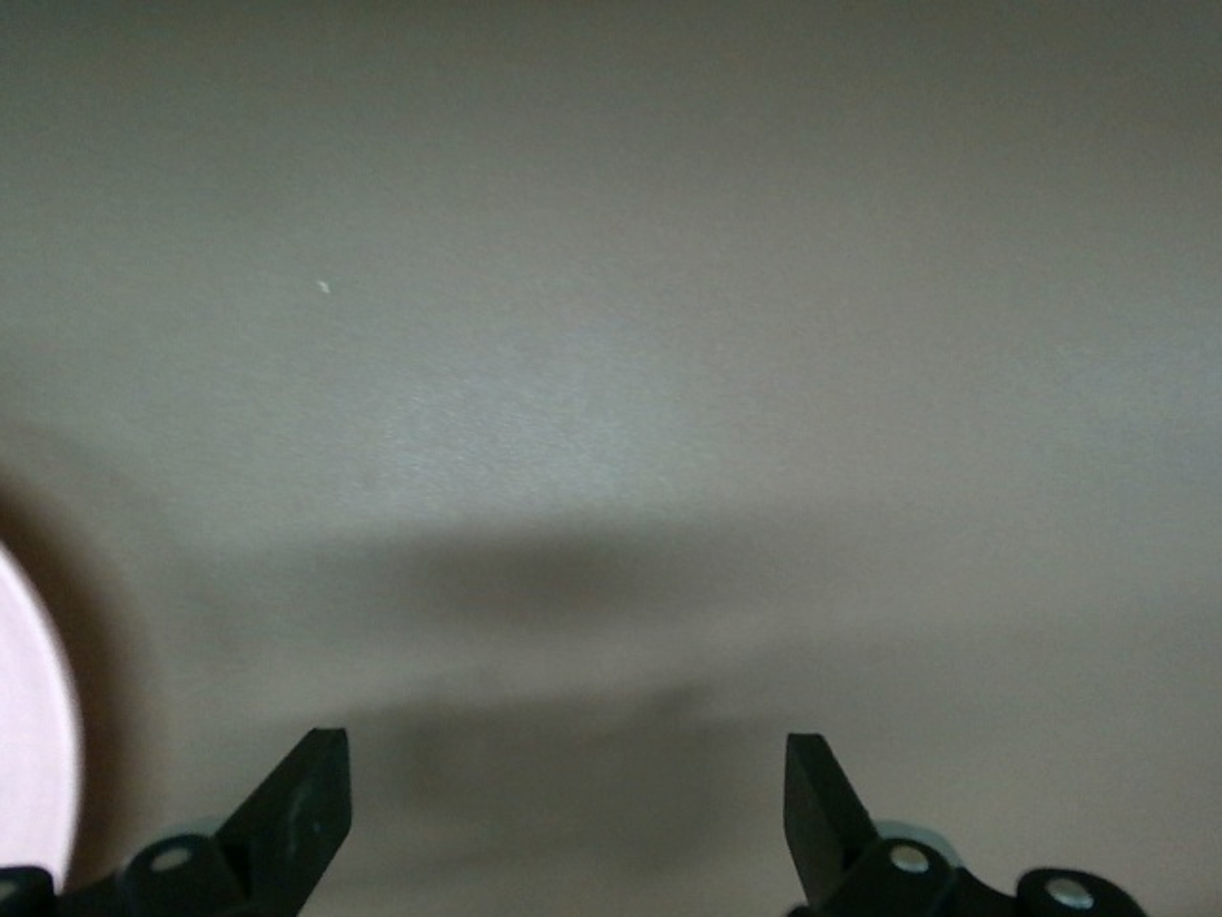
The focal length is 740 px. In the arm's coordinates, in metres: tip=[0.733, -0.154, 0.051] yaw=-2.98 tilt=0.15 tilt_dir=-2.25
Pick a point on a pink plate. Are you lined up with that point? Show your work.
Pink plate: at (31, 736)
Where the gripper would land: (560, 676)
Offset right in the image ~ -0.135 m
Offset up in the image ~ -0.004 m
Image right, in the arm's axes = (cos(yaw), sin(yaw)) = (cos(-2.98), sin(-2.98)) = (-0.987, -0.161)
Image up, in the arm's axes = (-sin(yaw), cos(yaw)) = (0.161, -0.987)
Move = offset right * image right + offset up * image up = -0.135 * (-0.987, -0.161) + (-0.004) * (0.161, -0.987) = (0.133, 0.026) m
Goal = tip + move = (0.733, -0.154) + (0.133, 0.026) = (0.866, -0.128) m
Length of the move = sqrt(0.133**2 + 0.026**2) = 0.136 m
Lined up (within 0.02 m)? 0.136 >= 0.02, so no
